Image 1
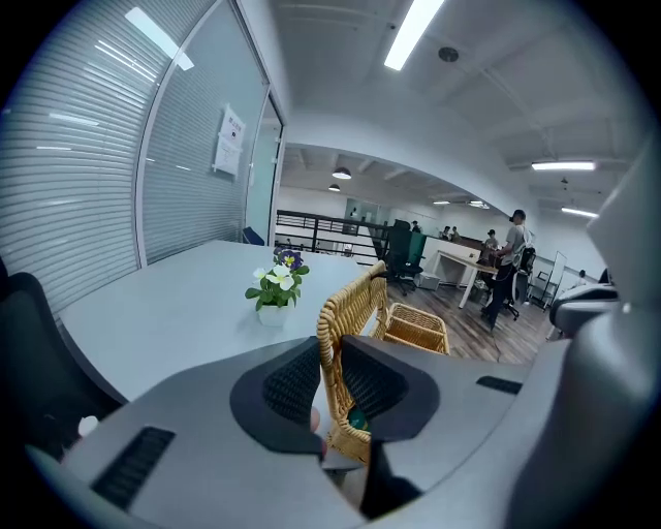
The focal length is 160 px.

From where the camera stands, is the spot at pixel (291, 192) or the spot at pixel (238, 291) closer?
spot at pixel (238, 291)
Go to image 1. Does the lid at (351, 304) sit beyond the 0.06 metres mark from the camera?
yes
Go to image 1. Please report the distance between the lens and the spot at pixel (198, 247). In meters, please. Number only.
0.76
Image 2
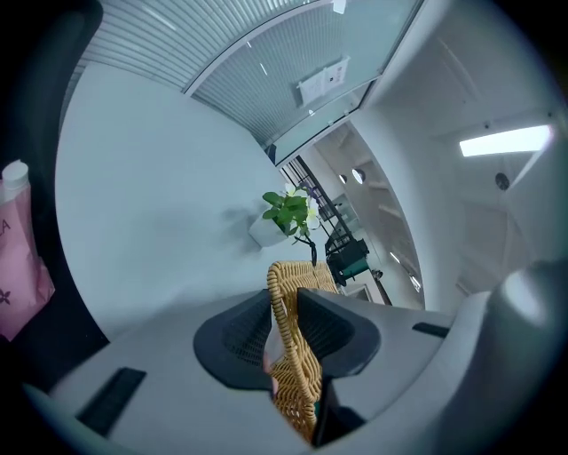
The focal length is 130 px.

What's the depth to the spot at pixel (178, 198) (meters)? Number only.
0.17
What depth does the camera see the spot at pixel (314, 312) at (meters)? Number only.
0.08
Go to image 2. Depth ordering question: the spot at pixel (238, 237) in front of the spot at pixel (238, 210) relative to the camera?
yes
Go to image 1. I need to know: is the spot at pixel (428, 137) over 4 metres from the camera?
no
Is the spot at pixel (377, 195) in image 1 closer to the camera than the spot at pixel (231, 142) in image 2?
no
